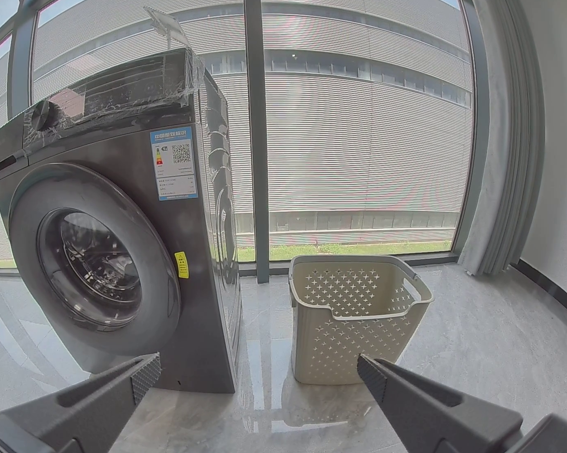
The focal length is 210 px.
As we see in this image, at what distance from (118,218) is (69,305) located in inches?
13.54

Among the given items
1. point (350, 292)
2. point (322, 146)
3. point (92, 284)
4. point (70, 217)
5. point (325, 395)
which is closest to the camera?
point (70, 217)

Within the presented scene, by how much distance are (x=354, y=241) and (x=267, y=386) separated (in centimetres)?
95.3

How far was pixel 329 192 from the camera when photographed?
1.14 metres

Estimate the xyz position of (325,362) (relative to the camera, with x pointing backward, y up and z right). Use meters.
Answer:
(-0.522, -0.376, 0.126)

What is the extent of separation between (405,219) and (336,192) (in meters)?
0.52

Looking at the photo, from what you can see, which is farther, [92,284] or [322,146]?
[322,146]

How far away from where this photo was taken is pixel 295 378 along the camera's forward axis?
58.2 cm

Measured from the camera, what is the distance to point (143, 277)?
35.1 cm

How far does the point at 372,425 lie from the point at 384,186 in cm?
112.7

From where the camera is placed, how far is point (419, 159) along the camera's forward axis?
115.2 centimetres

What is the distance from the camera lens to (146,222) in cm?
31.5

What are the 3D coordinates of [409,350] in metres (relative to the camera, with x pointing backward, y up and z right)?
(-0.685, -0.463, 0.505)

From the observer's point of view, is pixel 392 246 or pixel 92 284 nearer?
pixel 92 284

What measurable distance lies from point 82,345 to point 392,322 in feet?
2.92

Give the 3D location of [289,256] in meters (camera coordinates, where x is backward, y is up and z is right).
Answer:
(-1.240, -0.177, 0.033)

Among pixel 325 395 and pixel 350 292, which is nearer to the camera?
pixel 325 395

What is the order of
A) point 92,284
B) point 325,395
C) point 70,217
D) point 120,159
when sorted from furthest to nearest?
1. point 325,395
2. point 92,284
3. point 70,217
4. point 120,159

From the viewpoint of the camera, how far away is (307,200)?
1.14 metres

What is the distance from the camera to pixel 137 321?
1.276 feet

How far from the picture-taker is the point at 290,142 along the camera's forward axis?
1.02 m

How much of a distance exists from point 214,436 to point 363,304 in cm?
64.3

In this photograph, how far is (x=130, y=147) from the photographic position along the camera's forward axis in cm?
27.2
